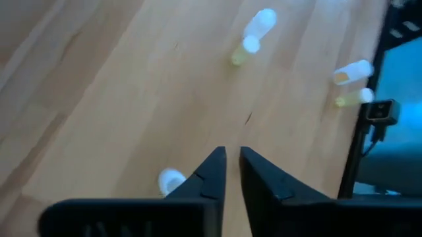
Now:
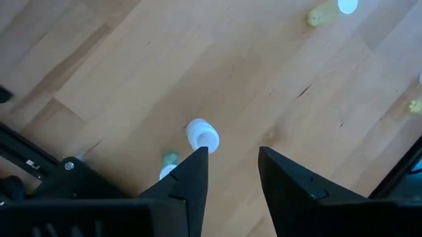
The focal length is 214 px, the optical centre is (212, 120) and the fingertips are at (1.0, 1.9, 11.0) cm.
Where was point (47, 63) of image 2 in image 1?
[10, 163]
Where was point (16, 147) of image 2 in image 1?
out of view
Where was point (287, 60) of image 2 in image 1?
[226, 96]
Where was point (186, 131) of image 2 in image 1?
[158, 181]
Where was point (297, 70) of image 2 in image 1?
[237, 101]
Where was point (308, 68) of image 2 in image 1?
[246, 97]
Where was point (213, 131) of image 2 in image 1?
[181, 174]
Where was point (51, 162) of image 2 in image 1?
out of view
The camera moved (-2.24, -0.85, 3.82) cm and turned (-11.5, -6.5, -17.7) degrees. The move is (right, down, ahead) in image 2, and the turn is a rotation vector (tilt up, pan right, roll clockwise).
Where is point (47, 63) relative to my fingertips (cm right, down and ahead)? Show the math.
Same point in image 1: (10, 163)
Lens distortion: small
With the camera's turn undone = (10, 163) rotated by (11.5, 6.5, 17.7) degrees = (53, 64)
Disparity in x = 53 - 47 = 6 px, too small to triangulate
Depth ~ 24.4 cm
Right of the camera ~ -19.1 cm
Down from the camera ~ -6.6 cm
Offset = (right, down, depth) - fingertips = (-19.1, -6.6, 24.4) - (1.0, 1.9, 11.0) = (-20.1, -8.5, 13.4) cm
Between the fingers? no
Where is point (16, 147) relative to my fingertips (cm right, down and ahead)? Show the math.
Same point in image 1: out of view, so can't triangulate
Depth ~ 24.1 cm
Right of the camera ~ -22.5 cm
Down from the camera ~ 3.0 cm
Offset = (right, down, depth) - fingertips = (-22.5, 3.0, 24.1) - (1.0, 1.9, 11.0) = (-23.5, 1.1, 13.1) cm
Between the fingers? no
